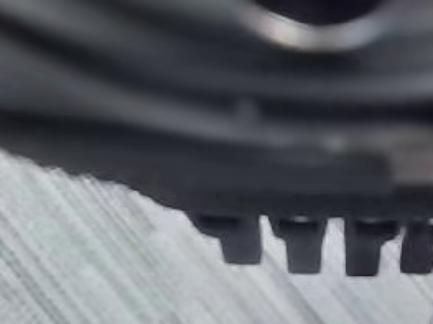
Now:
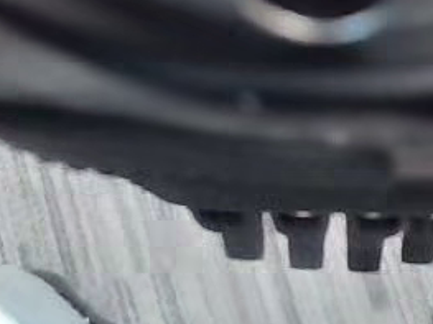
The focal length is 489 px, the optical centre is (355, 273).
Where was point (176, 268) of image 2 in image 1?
[182, 308]
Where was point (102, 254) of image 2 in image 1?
[107, 322]
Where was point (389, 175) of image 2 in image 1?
on the gripper
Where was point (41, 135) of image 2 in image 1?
on the gripper
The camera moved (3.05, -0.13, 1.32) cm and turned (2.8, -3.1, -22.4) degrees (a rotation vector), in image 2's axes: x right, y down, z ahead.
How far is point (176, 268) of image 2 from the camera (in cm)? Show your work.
Same point in image 1: (182, 308)
Lens distortion: small
Without the rotation = (182, 308) rotated by (-2.8, 3.1, 22.4) degrees = (206, 268)
Parallax in x = 206 - 176 = 30 px
Pixels from centre = 206 - 355 = -149 px
Depth = (focal length * move right - pixels from centre * move ahead) / parallax = (489 * 3.05 - (-149) * 1.32) / 30 = (1491.45 - (-196.68)) / 30 = 1688.13 / 30 = 56.3 cm
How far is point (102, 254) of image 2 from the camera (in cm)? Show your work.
Same point in image 1: (107, 322)
Lens distortion: small
Without the rotation = (107, 322) rotated by (-2.8, 3.1, 22.4) degrees = (134, 253)
Parallax in x = 134 - 102 = 32 px
Pixels from centre = 134 - 355 = -221 px
Depth = (focal length * move right - pixels from centre * move ahead) / parallax = (489 * 3.05 - (-221) * 1.32) / 32 = (1491.45 - (-291.72)) / 32 = 1783.17 / 32 = 55.7 cm
